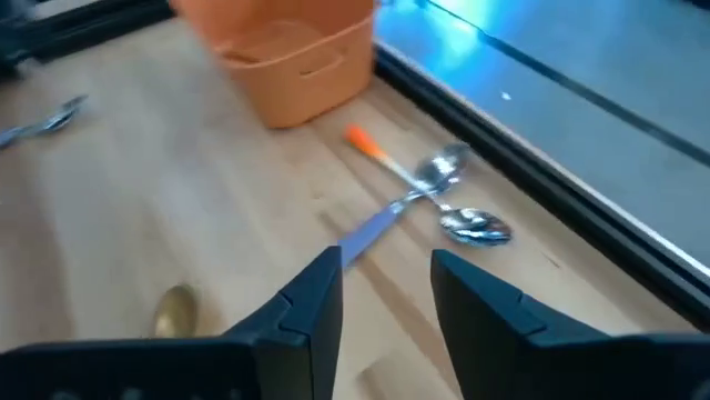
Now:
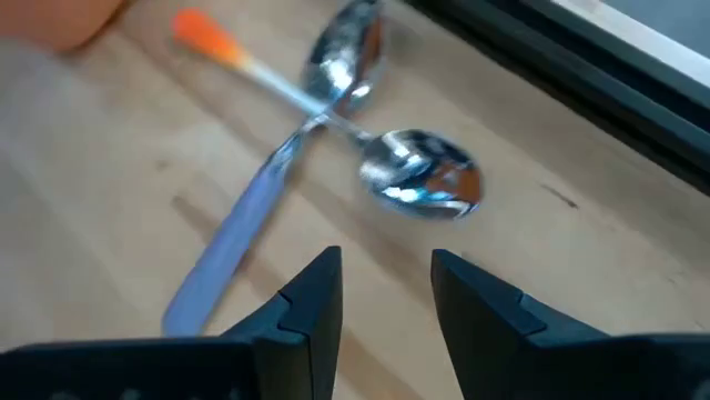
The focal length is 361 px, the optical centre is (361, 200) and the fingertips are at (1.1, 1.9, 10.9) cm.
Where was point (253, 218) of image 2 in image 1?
[372, 233]
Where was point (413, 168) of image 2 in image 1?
[477, 222]
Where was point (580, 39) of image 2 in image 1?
[570, 187]
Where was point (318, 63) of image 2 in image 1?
[429, 166]
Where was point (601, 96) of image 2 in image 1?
[578, 214]
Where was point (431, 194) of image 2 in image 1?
[489, 233]
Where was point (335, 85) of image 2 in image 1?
[436, 178]
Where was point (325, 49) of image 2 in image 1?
[433, 161]
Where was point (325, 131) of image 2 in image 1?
[424, 200]
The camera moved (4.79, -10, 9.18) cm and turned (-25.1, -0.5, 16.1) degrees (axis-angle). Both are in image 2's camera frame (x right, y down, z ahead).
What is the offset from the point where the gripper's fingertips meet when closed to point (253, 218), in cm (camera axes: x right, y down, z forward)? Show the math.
In image 1: (372, 233)
Lens distortion: small
Without the rotation = (372, 233) rotated by (25.1, 0.5, -16.1) degrees = (362, 66)
Disparity in y = 66 − 218 = -152 px
Pixels from centre = 66 − 200 = -134 px
Depth = (focal length × move down − pixels from centre × move ahead) ÷ disparity = (361 × (-10) − (-134) × 9.18) ÷ (-152) = (-3610 − (-1230.12)) ÷ (-152) = -2379.88 ÷ (-152) = 15.7 cm
Right of the camera = (x − centre x) × depth ÷ focal length = (253 − 361) × 15.7 ÷ 361 = -4.7 cm
Down from the camera = (y − centre y) × depth ÷ focal length = (218 − 200) × 15.7 ÷ 361 = 0.8 cm
From the fingertips = (right, down, depth) − fingertips = (-4.7, 0.8, 15.7) − (1.1, 1.9, 10.9) = (-5.8, -1.1, 4.8) cm
Would the fingertips close on that exact spot? no
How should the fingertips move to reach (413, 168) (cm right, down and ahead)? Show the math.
In image 1: (477, 222)
Lens distortion: small
Without the rotation = (477, 222) rotated by (25.1, 0.5, -16.1) degrees = (470, 20)
Disparity in y = 20 − 168 = -148 px
Pixels from centre = 20 − 200 = -180 px
Depth = (focal length × move down − pixels from centre × move ahead) ÷ disparity = (361 × (-10) − (-180) × 9.18) ÷ (-148) = (-3610 − (-1652.4)) ÷ (-148) = -1957.6 ÷ (-148) = 13.2 cm
Right of the camera = (x − centre x) × depth ÷ focal length = (413 − 361) × 13.2 ÷ 361 = 1.9 cm
Down from the camera = (y − centre y) × depth ÷ focal length = (168 − 200) × 13.2 ÷ 361 = -1.2 cm
From the fingertips = (right, down, depth) − fingertips = (1.9, -1.2, 13.2) − (1.1, 1.9, 10.9) = (0.8, -3.1, 2.3) cm
Would the fingertips close on that exact spot? no
